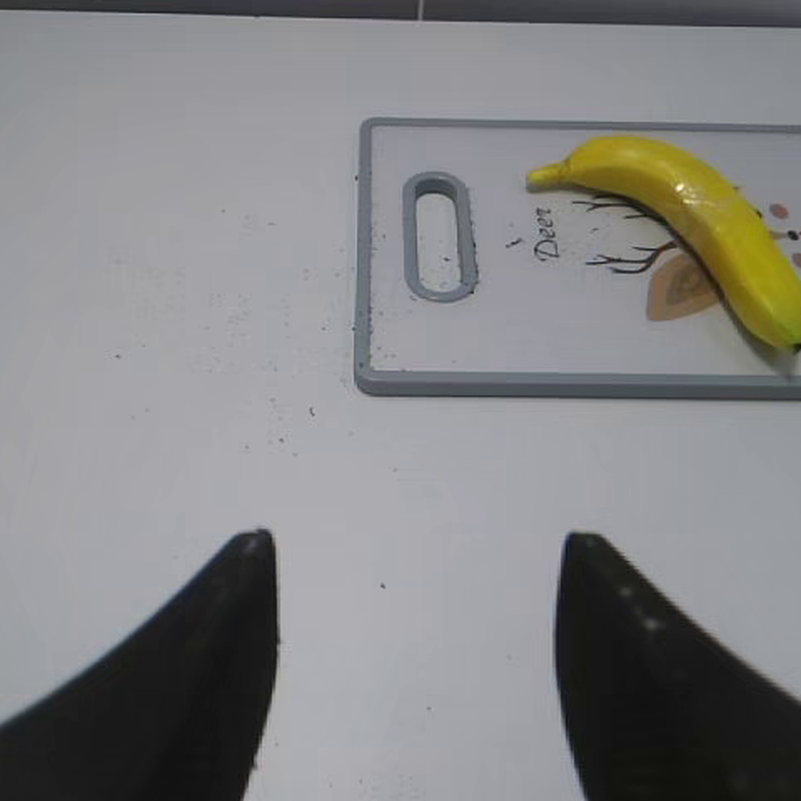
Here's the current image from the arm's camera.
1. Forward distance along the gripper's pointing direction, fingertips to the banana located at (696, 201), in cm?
36.2 centimeters.
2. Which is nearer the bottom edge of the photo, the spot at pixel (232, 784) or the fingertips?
The spot at pixel (232, 784).
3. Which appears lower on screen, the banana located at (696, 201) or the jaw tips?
The jaw tips.
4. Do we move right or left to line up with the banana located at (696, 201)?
Right.
